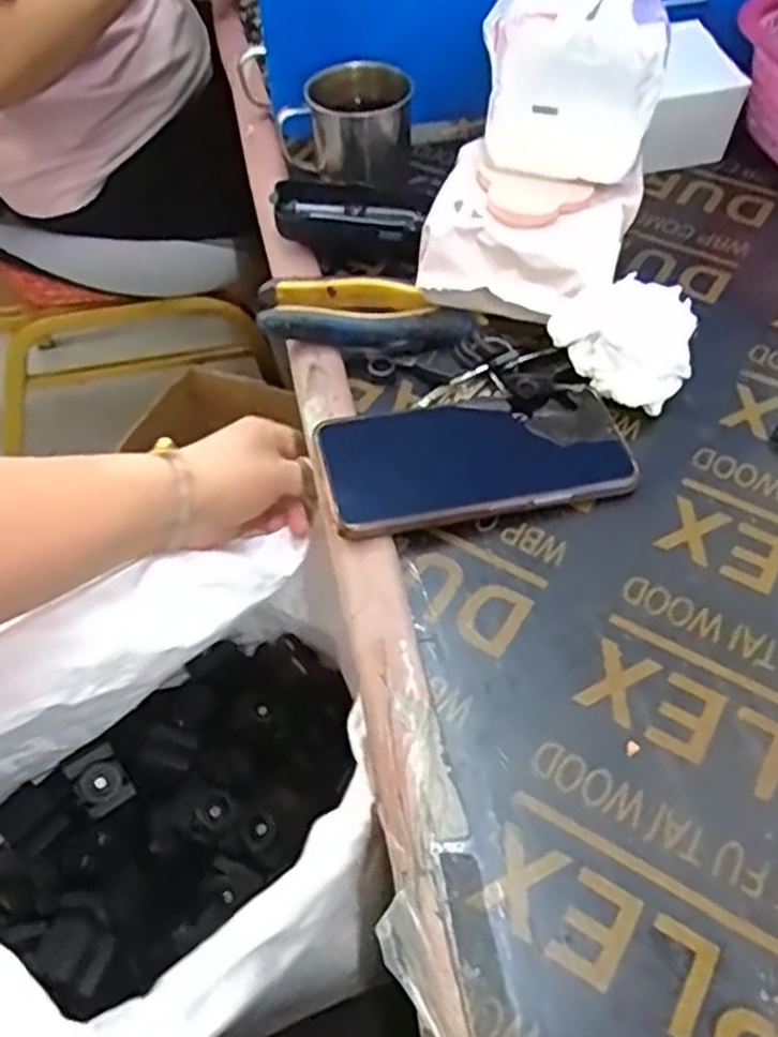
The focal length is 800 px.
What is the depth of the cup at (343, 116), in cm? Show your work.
Edges: (275, 122), (410, 122)
Actual span ≈ 9.8 cm
Apparent span = 410 - 275 = 135 px
Distance from the camera = focal length × actual span / apparent span = 800 × 9.8 / 135 = 58.1 cm
